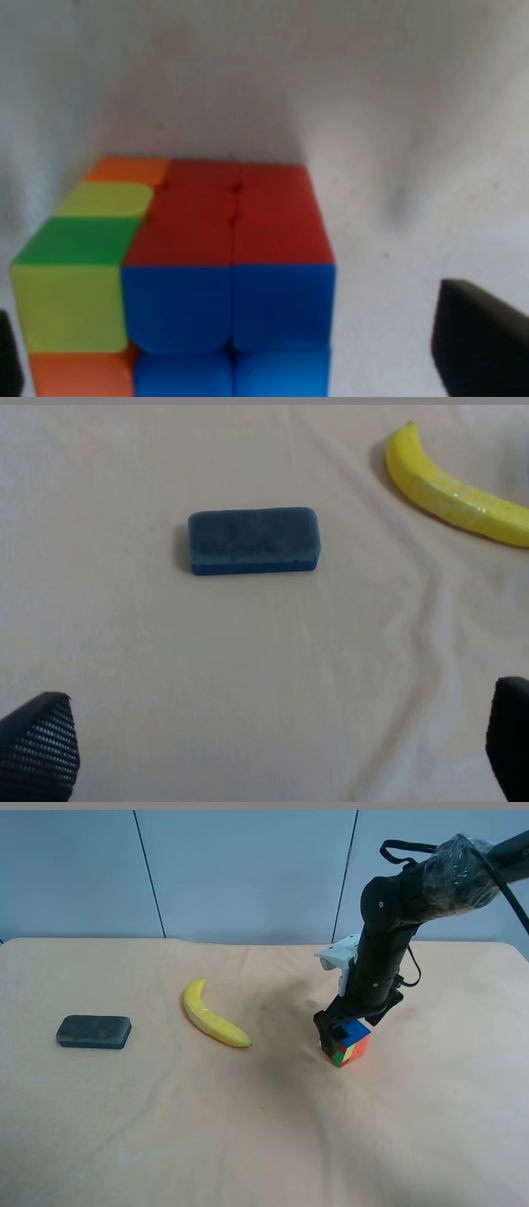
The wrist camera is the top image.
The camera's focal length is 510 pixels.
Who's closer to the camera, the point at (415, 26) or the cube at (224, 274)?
cube at (224, 274)
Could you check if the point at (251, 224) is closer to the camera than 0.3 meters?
yes
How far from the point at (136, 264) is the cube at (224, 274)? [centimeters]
1.6
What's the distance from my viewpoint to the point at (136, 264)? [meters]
0.092
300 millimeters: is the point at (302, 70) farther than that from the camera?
no
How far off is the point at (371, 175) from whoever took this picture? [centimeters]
14.9
